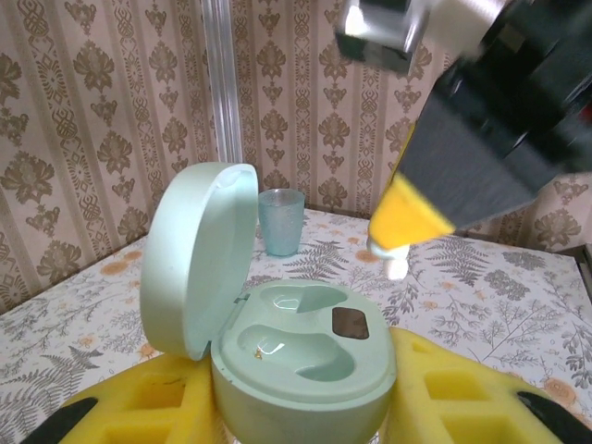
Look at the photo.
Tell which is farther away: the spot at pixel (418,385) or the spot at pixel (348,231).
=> the spot at pixel (348,231)
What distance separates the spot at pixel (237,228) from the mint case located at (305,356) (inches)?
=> 1.7 inches
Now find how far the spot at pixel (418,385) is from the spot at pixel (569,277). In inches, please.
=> 23.7 inches
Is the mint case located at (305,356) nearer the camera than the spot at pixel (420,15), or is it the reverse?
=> the mint case located at (305,356)
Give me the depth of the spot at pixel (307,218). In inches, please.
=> 28.7 inches
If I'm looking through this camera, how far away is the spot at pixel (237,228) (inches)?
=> 4.0 inches
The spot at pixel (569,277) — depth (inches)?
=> 20.8 inches
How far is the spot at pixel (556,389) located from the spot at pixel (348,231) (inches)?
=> 15.3 inches
